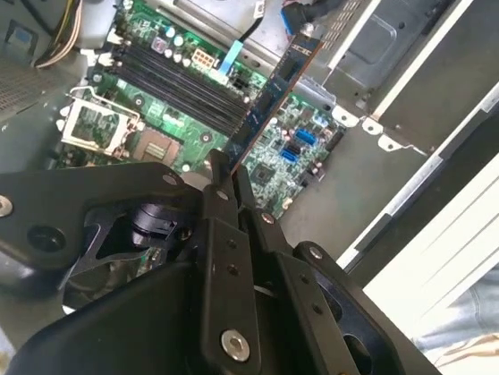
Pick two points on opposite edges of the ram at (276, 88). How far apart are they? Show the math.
Real size ≈ 5.8 cm
Edge pixels: (230, 161), (310, 36)
Size in pixels = √((310 - 230)² + (161 - 36)²) = 148 px
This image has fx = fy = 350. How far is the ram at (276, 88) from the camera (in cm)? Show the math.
Distance = focal length × real size / size in pixels = 350 × 5.8 / 148 = 13.7 cm
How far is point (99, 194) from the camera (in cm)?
9.0
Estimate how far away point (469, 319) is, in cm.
81.5
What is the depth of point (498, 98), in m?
0.194
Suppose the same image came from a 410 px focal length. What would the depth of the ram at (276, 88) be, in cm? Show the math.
Distance = focal length × real size / size in pixels = 410 × 5.8 / 148 = 16.1 cm
